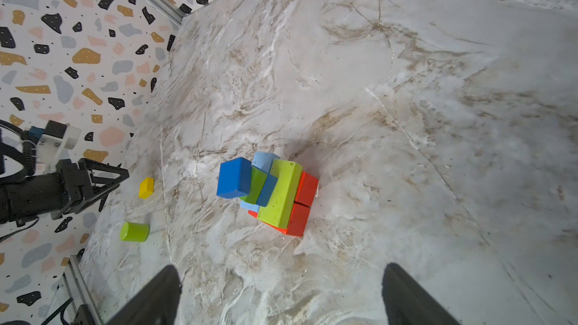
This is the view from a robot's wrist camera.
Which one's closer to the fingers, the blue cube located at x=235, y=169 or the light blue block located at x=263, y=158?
blue cube
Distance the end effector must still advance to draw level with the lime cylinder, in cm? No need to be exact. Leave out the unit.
25
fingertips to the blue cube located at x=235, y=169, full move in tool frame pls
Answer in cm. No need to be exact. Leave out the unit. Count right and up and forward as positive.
[-4, -3, 12]
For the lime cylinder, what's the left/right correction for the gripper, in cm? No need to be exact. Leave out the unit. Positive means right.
-26
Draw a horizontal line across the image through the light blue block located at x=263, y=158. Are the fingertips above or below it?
below
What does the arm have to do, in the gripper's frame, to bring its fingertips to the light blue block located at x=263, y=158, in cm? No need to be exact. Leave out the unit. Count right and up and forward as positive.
[-2, -5, 17]
